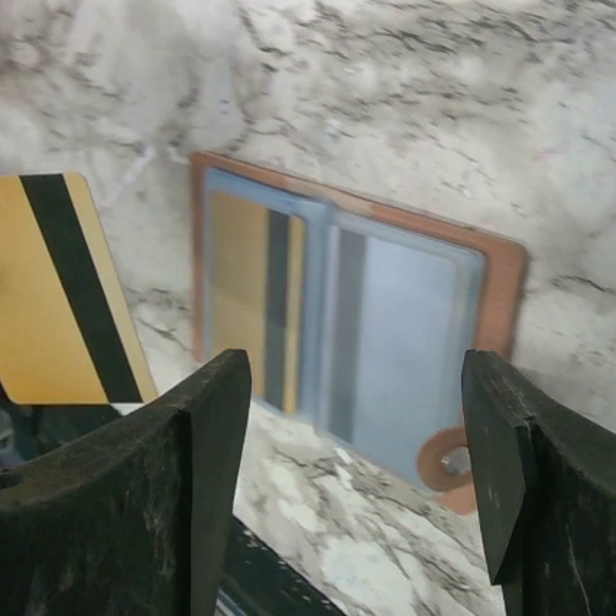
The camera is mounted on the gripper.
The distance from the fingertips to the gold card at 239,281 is 146 mm.
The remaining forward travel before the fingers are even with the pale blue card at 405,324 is 53 mm.
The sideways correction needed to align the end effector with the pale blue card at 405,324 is 14 mm right.
